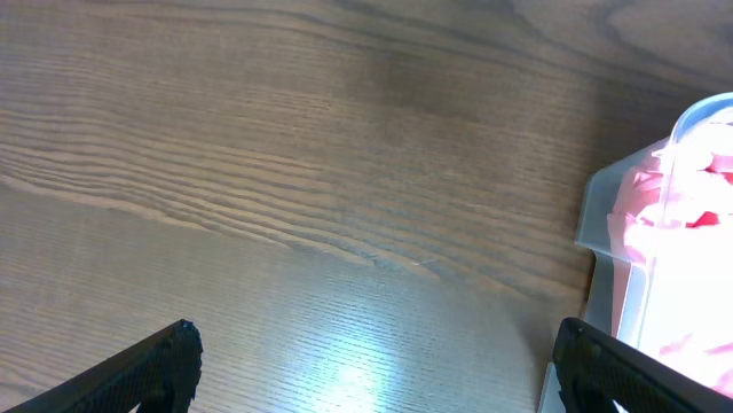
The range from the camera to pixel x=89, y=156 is 36.6 centimetres.
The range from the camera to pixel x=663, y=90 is 31.5 centimetres.
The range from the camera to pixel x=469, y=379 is 32.2 centimetres.
